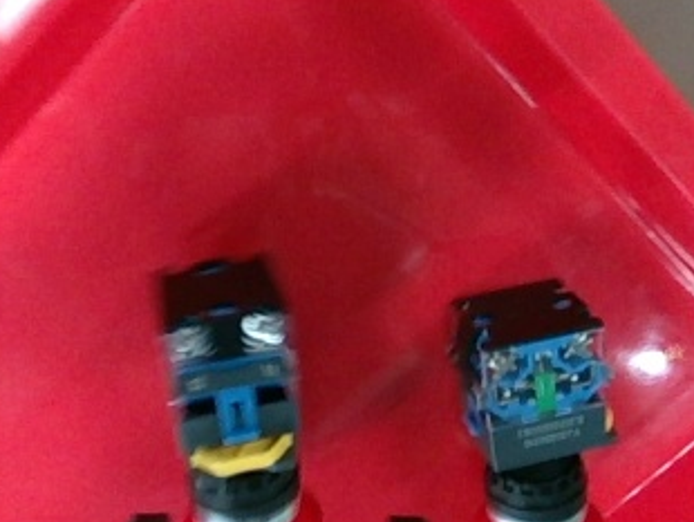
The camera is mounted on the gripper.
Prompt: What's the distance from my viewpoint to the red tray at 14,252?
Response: 0.216 meters.

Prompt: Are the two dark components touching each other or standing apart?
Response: They are standing apart, with a gap of bare surface between them.

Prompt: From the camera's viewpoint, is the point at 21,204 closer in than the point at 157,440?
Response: Yes.

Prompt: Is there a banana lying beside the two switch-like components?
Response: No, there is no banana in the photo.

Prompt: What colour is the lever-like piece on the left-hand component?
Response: Yellow

